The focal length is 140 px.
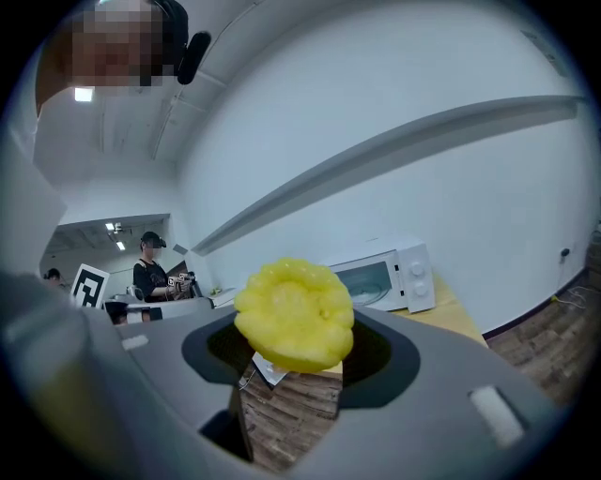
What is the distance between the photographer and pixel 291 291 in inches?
3.31

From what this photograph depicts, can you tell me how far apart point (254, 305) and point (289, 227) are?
3.453 ft

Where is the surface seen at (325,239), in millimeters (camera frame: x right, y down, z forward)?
(178, 19, 981)

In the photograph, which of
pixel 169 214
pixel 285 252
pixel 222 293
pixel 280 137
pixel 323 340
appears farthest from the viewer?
pixel 169 214

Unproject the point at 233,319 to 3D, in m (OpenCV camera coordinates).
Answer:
(-0.040, 0.050, 0.074)

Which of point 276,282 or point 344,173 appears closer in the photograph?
point 276,282

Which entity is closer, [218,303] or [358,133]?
[358,133]

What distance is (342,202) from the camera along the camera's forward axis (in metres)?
0.888

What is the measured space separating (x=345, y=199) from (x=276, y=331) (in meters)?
0.909

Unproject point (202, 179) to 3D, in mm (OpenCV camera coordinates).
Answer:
(-1240, -731, 1525)

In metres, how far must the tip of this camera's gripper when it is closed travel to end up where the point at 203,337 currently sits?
0.067

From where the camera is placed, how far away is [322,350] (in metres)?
0.065

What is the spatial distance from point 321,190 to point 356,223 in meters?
0.326

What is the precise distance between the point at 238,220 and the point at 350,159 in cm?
116.6

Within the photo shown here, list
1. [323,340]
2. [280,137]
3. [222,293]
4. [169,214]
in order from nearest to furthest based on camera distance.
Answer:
[323,340]
[280,137]
[222,293]
[169,214]

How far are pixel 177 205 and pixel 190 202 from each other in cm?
58.2

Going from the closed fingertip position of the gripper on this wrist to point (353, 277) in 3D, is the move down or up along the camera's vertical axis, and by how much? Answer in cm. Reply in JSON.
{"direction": "down", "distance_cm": 19.2}

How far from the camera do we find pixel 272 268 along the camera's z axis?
9.0 cm

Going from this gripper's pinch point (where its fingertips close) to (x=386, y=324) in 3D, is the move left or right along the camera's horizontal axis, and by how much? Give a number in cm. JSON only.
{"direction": "right", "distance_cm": 5.6}

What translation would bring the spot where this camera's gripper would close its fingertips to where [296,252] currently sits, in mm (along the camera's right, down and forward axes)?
(-22, 73, 1015)

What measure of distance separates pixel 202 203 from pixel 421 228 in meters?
2.165

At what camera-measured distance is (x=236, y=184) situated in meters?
1.167

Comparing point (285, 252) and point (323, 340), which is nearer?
point (323, 340)

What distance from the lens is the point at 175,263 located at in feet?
9.826

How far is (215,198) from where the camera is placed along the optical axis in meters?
1.376

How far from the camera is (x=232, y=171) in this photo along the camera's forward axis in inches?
46.43

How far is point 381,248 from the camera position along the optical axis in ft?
1.716
